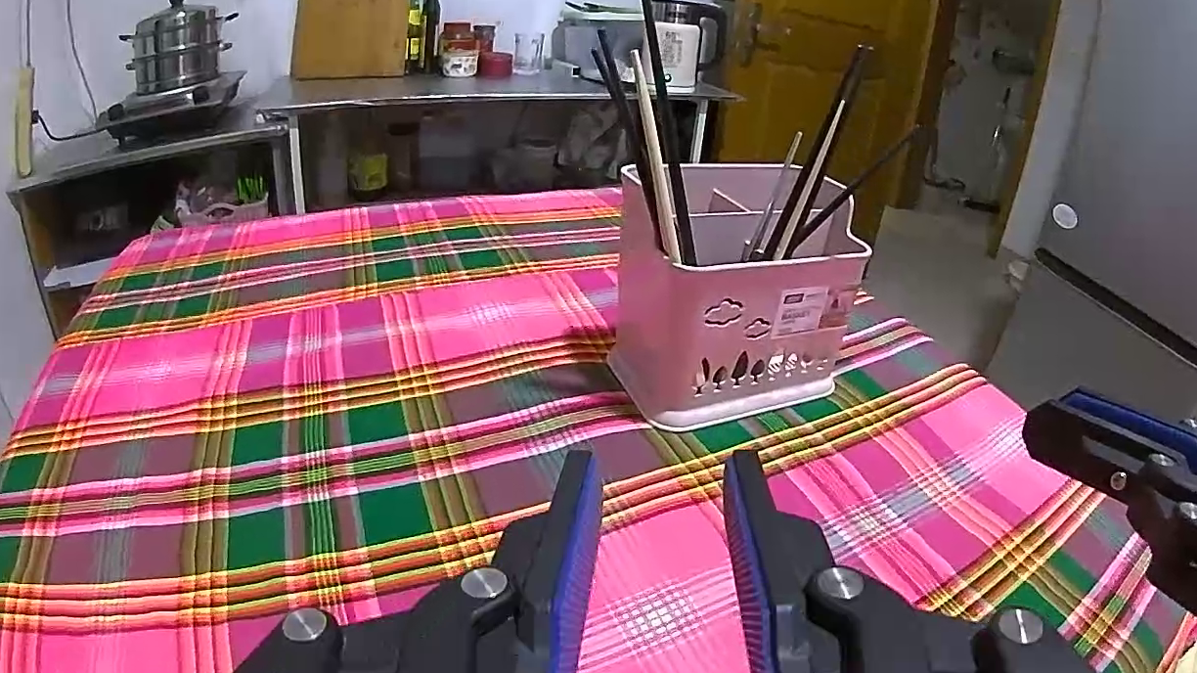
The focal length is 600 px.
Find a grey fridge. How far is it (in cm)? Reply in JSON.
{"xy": [1176, 191], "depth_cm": 77.1}
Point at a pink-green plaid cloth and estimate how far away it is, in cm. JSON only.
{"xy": [275, 416], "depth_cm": 31.6}
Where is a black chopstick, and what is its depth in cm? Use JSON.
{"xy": [672, 142], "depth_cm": 30.0}
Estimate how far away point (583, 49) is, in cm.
153.6
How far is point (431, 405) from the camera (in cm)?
35.3
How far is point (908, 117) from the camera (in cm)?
202.8
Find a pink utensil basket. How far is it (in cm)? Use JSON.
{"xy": [715, 340], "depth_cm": 34.9}
